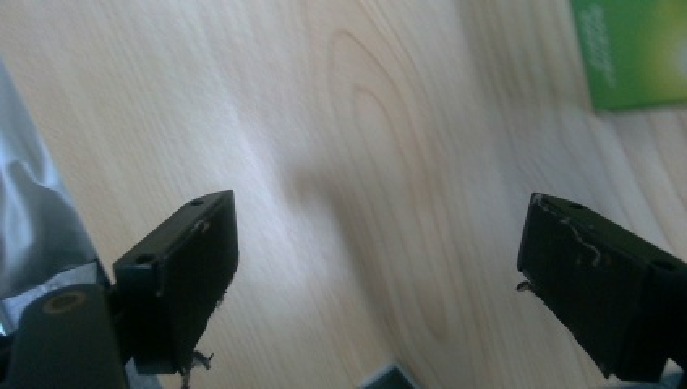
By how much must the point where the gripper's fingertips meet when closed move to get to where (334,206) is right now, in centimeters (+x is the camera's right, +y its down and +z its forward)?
(-1.2, -0.2, 2.7)

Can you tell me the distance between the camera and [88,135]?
0.14m

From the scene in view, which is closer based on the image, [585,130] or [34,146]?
[585,130]

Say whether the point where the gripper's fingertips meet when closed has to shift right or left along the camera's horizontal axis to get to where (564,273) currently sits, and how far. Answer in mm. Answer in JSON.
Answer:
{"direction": "right", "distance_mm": 41}

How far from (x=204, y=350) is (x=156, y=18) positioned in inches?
5.34

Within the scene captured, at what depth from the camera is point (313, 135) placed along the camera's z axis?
0.14m

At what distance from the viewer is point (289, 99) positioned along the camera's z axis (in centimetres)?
13.3

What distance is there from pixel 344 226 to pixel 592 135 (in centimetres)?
9.9

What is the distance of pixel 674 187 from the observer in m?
0.13

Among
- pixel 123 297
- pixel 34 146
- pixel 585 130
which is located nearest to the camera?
pixel 123 297

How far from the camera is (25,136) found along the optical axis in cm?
15.4

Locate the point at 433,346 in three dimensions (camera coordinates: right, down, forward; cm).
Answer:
(3.8, 6.3, 14.6)

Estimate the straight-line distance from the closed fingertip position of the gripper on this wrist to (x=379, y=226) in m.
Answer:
0.03

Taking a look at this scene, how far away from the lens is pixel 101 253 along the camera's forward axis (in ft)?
0.48

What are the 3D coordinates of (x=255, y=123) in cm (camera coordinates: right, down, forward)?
(-3.4, -2.7, 13.5)

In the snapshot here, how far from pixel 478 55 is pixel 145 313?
0.422ft

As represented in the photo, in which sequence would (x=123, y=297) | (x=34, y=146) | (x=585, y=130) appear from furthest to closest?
(x=34, y=146) → (x=585, y=130) → (x=123, y=297)

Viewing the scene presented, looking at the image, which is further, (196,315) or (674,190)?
(674,190)

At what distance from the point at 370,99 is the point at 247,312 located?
10.0 cm

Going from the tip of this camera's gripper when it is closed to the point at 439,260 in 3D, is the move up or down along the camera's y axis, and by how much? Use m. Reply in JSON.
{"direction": "down", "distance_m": 0.020}

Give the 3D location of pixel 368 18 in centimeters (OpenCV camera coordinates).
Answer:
(0.9, -6.4, 12.7)

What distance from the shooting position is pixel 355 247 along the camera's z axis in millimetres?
141

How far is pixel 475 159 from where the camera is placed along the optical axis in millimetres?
134

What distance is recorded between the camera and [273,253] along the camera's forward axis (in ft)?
0.47

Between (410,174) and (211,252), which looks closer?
(211,252)

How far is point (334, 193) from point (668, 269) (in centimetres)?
9.9

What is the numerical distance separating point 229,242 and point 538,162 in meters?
0.11
